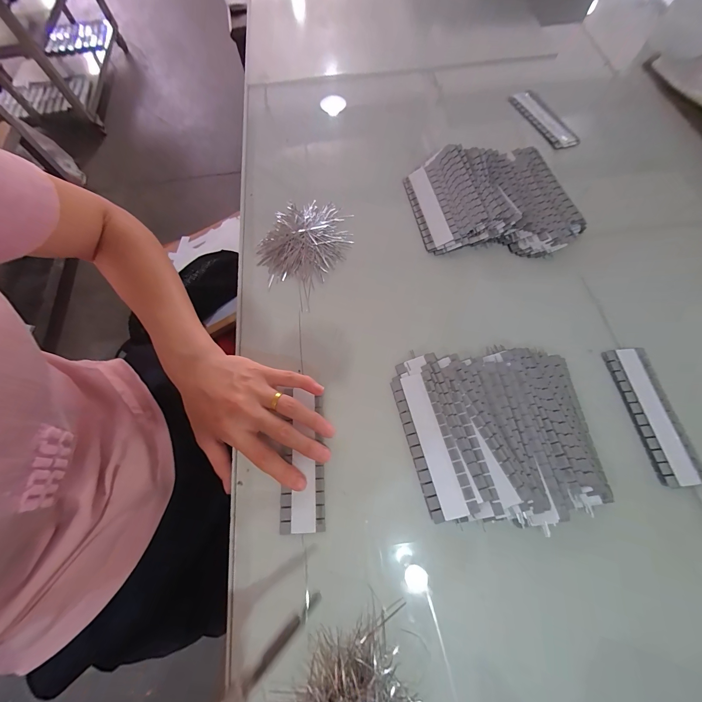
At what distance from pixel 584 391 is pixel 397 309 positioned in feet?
0.73

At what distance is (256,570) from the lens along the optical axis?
245 millimetres

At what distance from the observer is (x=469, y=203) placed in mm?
358

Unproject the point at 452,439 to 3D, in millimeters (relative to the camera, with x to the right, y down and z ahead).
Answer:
(91, 79, 267)

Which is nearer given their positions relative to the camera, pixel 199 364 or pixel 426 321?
pixel 199 364

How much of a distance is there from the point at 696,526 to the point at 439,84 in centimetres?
66.3

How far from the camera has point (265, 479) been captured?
268mm

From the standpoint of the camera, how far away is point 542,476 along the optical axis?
0.826 ft

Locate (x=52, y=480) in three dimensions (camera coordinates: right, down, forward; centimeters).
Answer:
(-22.0, 9.5, 21.9)

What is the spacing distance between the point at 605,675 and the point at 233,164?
2059mm

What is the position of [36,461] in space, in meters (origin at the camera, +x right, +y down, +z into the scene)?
(-0.211, 0.074, 0.199)

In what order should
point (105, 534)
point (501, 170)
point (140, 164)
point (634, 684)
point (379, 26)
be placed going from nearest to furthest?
point (634, 684), point (105, 534), point (501, 170), point (379, 26), point (140, 164)

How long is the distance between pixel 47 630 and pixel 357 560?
0.29 m

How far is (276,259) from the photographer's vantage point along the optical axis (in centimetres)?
35.6

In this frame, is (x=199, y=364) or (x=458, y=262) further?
(x=458, y=262)

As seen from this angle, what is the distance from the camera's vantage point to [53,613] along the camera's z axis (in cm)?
26.3

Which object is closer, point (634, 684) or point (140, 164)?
point (634, 684)

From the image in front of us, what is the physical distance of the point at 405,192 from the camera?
1.292 feet

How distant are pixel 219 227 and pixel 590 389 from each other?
811 millimetres

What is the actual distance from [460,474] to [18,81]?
289.0 cm

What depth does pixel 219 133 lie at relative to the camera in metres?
1.70

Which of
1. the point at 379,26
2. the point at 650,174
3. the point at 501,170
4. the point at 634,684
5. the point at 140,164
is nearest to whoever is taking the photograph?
the point at 634,684

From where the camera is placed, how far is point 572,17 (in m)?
0.86
